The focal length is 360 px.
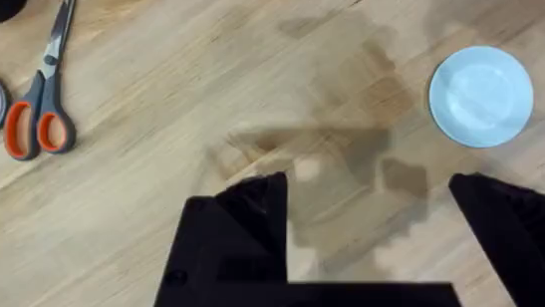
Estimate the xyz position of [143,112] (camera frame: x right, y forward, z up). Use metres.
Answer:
(-0.150, 0.432, 0.048)

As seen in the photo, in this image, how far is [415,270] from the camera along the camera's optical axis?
40.3cm

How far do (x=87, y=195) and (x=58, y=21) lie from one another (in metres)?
0.207

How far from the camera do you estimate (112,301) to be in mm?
425

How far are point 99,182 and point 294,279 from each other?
253 millimetres

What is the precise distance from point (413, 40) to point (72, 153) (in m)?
0.420

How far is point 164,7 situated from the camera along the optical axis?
436 mm

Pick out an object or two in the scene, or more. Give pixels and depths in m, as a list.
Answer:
- blue plate (481,98): 0.402 m

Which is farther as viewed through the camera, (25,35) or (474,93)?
(25,35)

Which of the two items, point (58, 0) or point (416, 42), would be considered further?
point (58, 0)

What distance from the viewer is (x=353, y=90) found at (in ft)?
1.367

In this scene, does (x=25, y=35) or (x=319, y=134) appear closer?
(x=319, y=134)

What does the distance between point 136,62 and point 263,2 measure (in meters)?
0.166

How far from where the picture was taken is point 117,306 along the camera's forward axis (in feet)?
1.391

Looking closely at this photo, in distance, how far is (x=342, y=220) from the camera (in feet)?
1.348

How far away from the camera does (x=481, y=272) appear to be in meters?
0.398

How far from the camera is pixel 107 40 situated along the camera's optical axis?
43.9 centimetres

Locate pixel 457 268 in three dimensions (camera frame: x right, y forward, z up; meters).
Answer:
(0.209, 0.400, -0.130)
